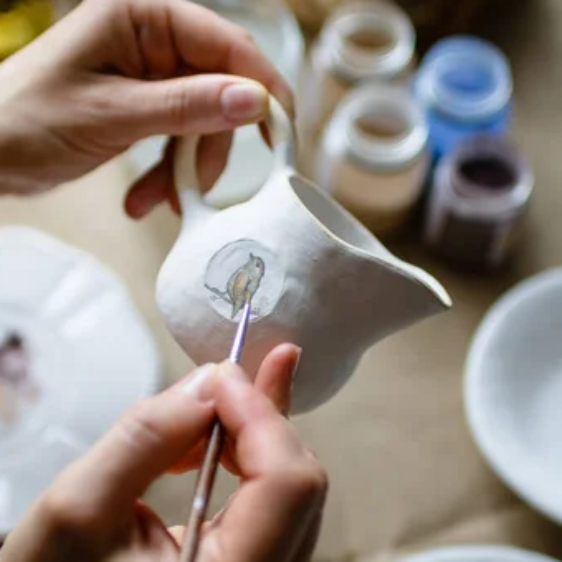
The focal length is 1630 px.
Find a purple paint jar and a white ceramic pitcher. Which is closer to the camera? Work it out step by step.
Purple paint jar: pixel (478, 202), depth ≈ 75.1 cm
White ceramic pitcher: pixel (286, 276), depth ≈ 56.1 cm
Depths: 56.1 < 75.1
Closer: white ceramic pitcher
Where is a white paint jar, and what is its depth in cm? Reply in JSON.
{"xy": [376, 156], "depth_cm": 73.9}
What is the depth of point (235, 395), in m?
0.528
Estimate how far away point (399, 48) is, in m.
0.784
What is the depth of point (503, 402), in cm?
70.9
